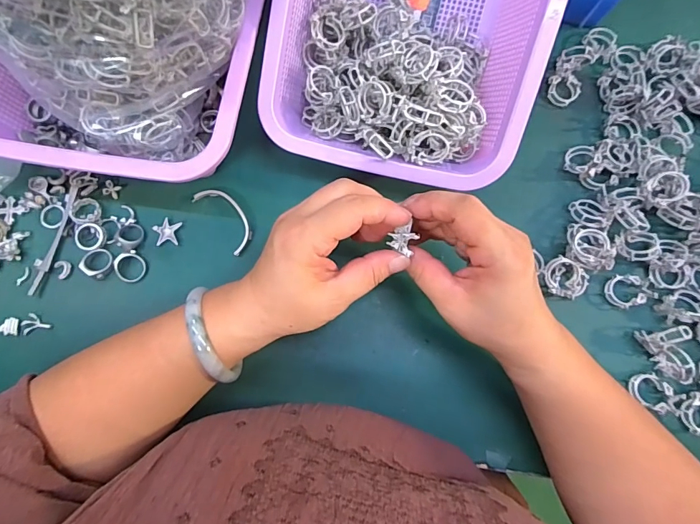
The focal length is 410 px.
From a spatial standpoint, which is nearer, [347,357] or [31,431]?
[31,431]

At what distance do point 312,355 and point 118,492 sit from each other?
0.16 metres

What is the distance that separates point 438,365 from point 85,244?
0.31 m

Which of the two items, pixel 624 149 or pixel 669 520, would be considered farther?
pixel 624 149

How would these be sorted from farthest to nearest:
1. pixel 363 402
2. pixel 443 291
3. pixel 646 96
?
pixel 646 96
pixel 363 402
pixel 443 291

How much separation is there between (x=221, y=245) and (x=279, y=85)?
0.14 m

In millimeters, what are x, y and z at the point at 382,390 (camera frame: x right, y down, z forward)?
(25, 101, 332)

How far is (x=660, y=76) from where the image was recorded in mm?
382

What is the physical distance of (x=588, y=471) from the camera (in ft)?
0.91

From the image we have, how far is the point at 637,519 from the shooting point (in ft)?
0.87

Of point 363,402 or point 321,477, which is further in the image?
point 363,402

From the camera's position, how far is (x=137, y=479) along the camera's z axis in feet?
0.74

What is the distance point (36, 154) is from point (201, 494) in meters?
0.25

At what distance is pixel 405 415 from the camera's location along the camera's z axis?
329mm

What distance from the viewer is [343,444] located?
273 mm

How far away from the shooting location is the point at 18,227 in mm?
332

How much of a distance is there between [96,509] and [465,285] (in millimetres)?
231

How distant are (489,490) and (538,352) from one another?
0.304 feet

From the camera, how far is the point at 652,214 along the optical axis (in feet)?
1.18

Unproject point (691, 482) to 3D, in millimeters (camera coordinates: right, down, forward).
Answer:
(208, 134, 276)

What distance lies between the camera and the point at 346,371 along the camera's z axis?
0.33 m

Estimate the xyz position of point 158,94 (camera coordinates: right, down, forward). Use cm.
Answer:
(-13.8, -12.0, 28.1)

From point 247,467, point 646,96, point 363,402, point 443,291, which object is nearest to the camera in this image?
point 247,467
